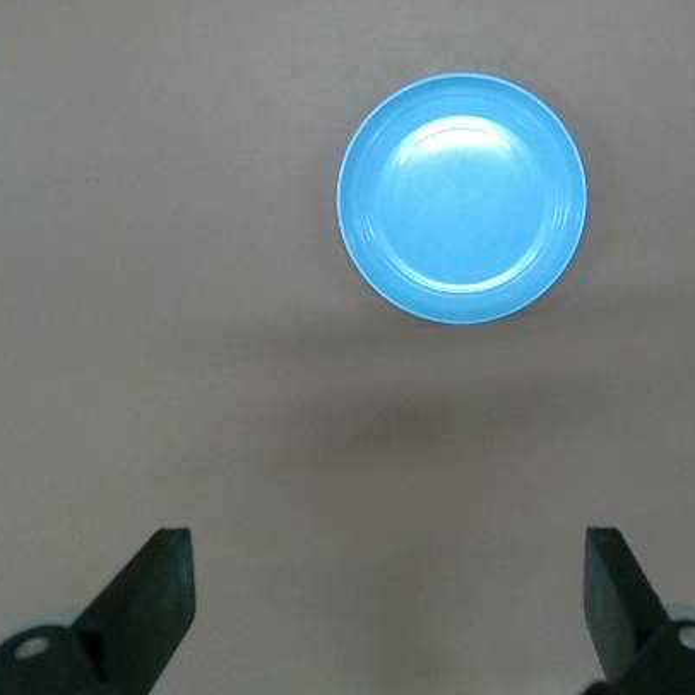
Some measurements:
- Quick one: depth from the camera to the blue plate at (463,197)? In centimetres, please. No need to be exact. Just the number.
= 54
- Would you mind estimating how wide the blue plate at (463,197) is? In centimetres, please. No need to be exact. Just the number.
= 20
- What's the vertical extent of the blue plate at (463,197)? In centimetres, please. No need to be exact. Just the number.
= 2
